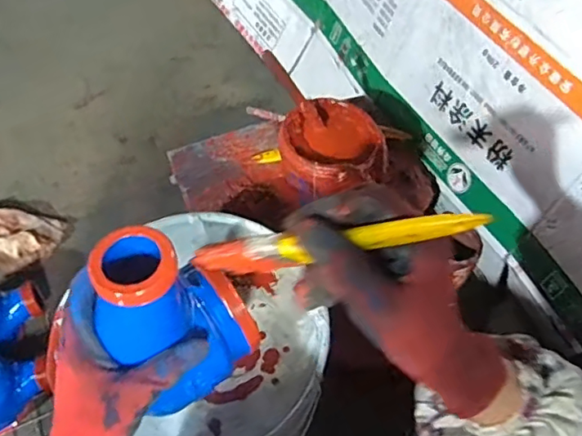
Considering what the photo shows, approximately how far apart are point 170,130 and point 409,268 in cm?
98.7

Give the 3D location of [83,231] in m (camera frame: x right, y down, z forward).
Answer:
(-0.396, 0.027, 1.072)

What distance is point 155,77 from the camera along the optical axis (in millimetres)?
1324

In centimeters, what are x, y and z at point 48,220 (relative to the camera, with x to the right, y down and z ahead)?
(-46.2, 0.6, 107.0)

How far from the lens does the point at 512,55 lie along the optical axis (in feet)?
2.57

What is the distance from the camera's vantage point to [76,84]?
4.366ft

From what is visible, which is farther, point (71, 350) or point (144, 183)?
point (144, 183)

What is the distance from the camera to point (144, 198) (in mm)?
1093

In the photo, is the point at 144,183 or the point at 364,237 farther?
the point at 144,183

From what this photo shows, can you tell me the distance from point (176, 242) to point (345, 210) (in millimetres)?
404

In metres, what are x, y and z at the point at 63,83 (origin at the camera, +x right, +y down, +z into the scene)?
(-0.538, -0.318, 1.335)

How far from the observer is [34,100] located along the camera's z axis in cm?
130.9

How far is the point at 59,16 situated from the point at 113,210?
65.8 centimetres

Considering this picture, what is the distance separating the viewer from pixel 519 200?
2.709 feet

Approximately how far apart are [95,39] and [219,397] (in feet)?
3.71

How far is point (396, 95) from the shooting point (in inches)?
39.01

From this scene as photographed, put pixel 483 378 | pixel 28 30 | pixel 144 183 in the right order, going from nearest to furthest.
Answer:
pixel 483 378
pixel 144 183
pixel 28 30

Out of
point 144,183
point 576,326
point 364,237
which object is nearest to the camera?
point 364,237

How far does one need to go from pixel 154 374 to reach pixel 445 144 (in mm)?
677

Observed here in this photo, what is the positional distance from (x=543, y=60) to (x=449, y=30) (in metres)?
0.17

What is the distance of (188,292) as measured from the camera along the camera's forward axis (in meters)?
0.45

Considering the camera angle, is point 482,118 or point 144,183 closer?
point 482,118

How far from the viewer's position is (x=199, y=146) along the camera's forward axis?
0.96 m
